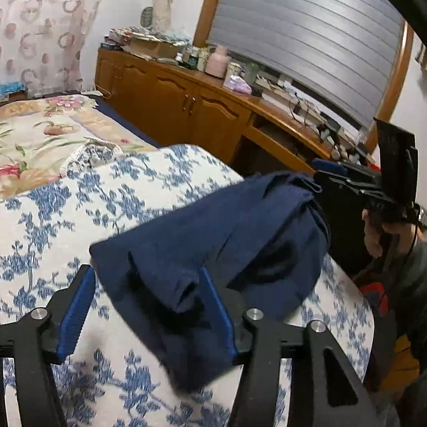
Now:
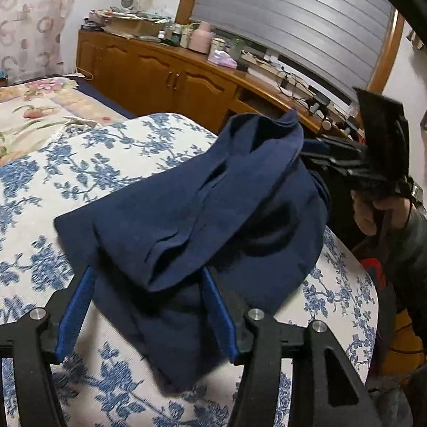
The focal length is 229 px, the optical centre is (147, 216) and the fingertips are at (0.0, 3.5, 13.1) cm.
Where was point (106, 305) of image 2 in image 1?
[133, 319]
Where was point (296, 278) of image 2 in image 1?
[293, 304]
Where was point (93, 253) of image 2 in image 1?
[123, 276]
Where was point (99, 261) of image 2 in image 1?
[129, 284]
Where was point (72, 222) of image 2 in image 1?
[106, 249]
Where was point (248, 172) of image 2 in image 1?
[260, 215]
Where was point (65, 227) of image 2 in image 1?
[100, 253]
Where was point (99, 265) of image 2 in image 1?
[129, 288]
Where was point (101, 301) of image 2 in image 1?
[129, 316]
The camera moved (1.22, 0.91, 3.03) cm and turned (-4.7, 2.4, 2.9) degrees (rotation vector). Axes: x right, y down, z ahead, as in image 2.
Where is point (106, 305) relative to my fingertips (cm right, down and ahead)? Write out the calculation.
In image 1: (133, 319)
Lens distortion: small
With the camera's turn undone = (133, 319) rotated by (4.7, -2.4, -2.9) degrees = (129, 298)
Parallax in x = 129 - 106 = 23 px
Pixels from centre = 129 - 147 = -18 px
Depth = (focal length * move right - pixels from centre * move ahead) / parallax = (229 * 1.22 - (-18) * 3.03) / 23 = (279.38 - (-54.54)) / 23 = 333.92 / 23 = 14.5 cm
Right of the camera ≈ -2.8 cm
Down from the camera ≈ 6.0 cm
From the fingertips = (right, down, depth) - fingertips = (-2.8, 6.0, 14.5) - (0.0, 3.5, 13.1) = (-2.8, 2.5, 1.4) cm
Would closing now pinch that exact spot? no
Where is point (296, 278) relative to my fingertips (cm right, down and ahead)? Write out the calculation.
In image 1: (293, 304)
Lens distortion: too large to triangulate
Depth ≈ 15.1 cm
Right of the camera ≈ 11.9 cm
Down from the camera ≈ 4.9 cm
From the fingertips = (right, down, depth) - fingertips = (11.9, 4.9, 15.1) - (0.0, 3.5, 13.1) = (11.9, 1.4, 2.0) cm
Would closing now pinch that exact spot? no
